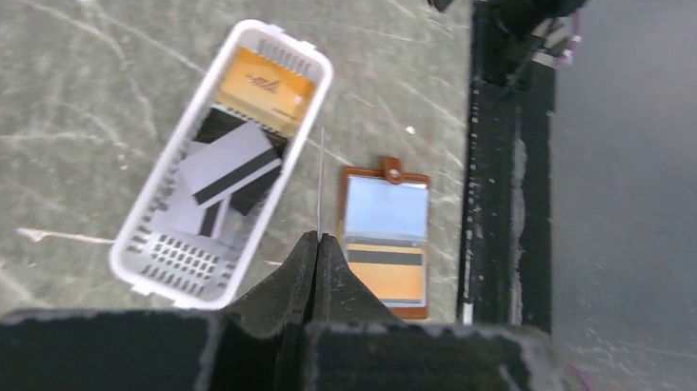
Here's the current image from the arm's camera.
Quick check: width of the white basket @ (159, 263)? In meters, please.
0.108
